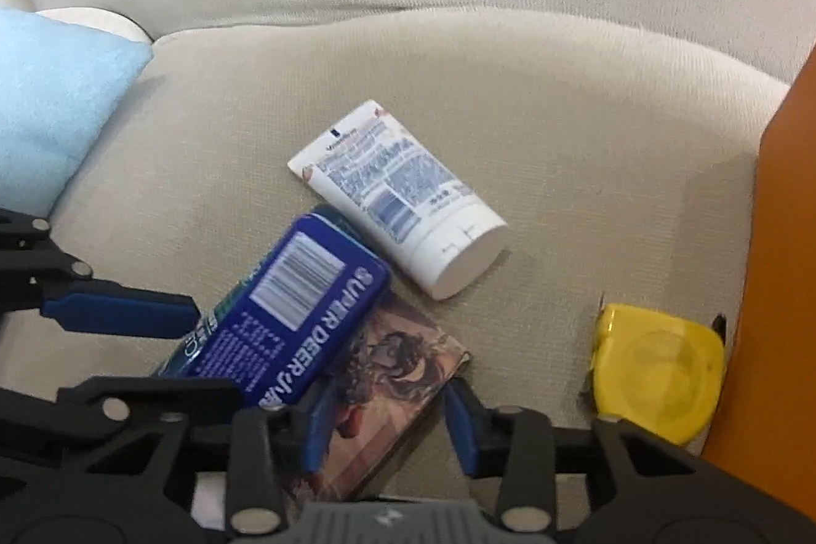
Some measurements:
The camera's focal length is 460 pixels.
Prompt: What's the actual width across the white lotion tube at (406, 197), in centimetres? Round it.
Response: 4

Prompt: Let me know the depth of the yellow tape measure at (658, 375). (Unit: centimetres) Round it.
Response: 14

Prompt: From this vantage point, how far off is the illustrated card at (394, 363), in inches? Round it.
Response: 6

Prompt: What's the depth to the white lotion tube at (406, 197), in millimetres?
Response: 181

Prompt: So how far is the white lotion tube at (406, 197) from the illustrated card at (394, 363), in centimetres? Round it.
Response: 7

